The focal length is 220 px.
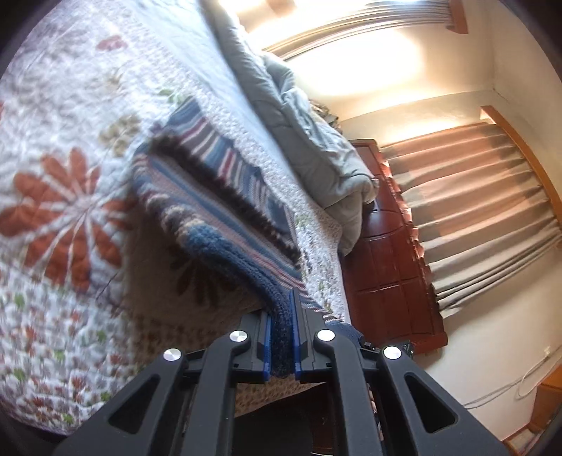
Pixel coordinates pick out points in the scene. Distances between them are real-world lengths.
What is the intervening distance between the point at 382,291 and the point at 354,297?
182mm

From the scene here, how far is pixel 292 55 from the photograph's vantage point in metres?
1.304

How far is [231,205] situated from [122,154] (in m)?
0.237

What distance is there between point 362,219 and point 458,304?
2.918ft

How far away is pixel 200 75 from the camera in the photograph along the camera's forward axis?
0.505 m

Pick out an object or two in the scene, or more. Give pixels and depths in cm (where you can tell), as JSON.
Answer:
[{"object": "grey duvet", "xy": [301, 140], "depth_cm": 92.8}, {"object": "knit sweater", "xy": [225, 224], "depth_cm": 37.8}, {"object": "quilt", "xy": [62, 175]}, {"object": "reddish wood headboard", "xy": [386, 263], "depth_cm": 124.5}]

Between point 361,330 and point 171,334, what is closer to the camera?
point 171,334

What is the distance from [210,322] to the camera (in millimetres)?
287

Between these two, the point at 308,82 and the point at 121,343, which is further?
the point at 308,82

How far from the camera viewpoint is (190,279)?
28.0 centimetres

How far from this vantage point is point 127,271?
0.635 feet

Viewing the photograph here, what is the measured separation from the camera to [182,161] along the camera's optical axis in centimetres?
31.3

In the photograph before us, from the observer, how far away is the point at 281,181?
30.90 inches

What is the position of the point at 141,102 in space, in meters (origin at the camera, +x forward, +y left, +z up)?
(0.261, 0.245, 0.239)

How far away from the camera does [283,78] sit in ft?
3.081

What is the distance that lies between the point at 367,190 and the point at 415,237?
483mm

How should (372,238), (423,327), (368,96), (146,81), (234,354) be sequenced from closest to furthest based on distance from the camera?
(234,354) < (146,81) < (423,327) < (372,238) < (368,96)

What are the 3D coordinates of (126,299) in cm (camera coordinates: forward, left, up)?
(18.2, 16.7, -6.6)
